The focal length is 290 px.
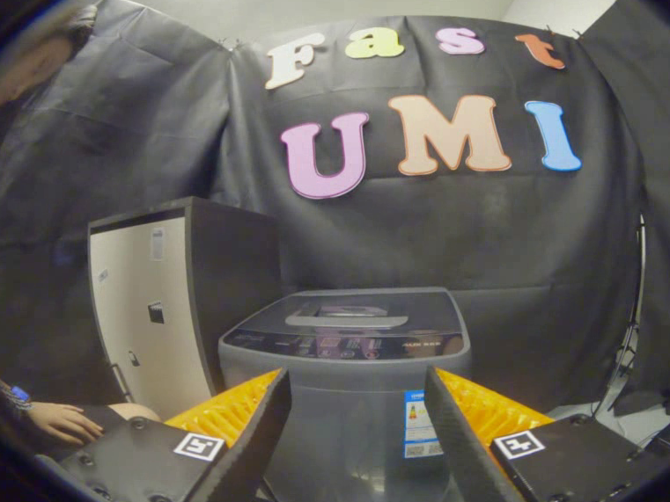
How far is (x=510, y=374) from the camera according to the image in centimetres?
69.7

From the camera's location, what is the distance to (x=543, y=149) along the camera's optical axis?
650mm

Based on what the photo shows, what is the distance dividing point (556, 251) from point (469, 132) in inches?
18.84

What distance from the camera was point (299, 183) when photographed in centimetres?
89.4

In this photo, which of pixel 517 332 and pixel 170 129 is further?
pixel 170 129

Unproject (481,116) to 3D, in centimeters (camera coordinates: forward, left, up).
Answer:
(70.6, -42.9, 47.8)

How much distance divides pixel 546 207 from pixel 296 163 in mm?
786

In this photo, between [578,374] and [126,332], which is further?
[578,374]

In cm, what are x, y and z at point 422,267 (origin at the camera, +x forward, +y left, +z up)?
(78.5, -24.5, -5.4)

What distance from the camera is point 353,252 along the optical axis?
846 mm

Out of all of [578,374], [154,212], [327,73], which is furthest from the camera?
[327,73]

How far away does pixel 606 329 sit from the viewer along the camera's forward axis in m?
0.589

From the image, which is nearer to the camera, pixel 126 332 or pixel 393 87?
pixel 126 332

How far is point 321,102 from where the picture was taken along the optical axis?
868 millimetres

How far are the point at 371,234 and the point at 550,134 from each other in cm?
68.9

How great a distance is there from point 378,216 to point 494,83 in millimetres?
667

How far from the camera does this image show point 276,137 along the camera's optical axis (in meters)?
0.928

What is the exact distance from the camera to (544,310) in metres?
0.666

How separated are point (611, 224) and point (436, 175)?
0.610 meters

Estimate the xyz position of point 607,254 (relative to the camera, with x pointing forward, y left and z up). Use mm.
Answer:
(591, -828, -3)

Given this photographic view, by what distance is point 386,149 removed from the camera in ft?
2.624

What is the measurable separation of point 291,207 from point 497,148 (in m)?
0.668

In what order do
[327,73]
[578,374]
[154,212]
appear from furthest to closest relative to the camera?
[327,73], [578,374], [154,212]
